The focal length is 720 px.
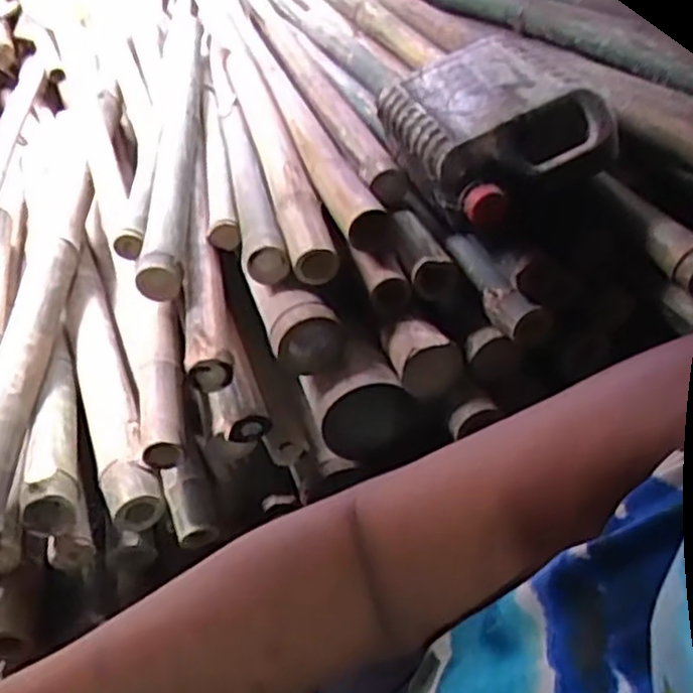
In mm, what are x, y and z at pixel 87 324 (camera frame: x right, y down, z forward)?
(-379, -32, 1055)

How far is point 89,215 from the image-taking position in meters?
1.15

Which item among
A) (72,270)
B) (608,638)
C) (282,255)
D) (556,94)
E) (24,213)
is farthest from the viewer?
(24,213)

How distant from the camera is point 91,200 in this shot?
1147 millimetres

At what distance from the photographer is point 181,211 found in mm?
910

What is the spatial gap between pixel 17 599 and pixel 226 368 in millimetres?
364

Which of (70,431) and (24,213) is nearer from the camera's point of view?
(70,431)

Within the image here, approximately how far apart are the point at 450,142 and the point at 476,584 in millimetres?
462

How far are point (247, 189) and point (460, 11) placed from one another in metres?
0.47

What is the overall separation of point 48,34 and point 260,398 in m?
1.44

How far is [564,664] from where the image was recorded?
0.28 meters

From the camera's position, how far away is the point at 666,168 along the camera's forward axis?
2.375ft

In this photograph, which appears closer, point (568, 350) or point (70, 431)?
point (568, 350)

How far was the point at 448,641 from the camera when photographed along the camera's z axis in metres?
0.36

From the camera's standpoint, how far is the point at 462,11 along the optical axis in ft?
3.51

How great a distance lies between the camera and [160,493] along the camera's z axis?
0.81m

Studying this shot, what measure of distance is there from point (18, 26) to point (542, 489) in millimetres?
2061

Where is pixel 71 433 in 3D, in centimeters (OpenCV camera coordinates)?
(-33.6, 10.6, 88.1)

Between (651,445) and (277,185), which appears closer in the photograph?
(651,445)

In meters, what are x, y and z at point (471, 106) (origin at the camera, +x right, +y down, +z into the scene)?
(0.125, -0.239, 0.720)

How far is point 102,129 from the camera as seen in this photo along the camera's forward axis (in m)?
1.27

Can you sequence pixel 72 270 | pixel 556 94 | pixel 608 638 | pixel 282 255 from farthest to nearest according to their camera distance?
pixel 72 270
pixel 282 255
pixel 556 94
pixel 608 638

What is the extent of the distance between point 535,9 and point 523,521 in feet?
2.77
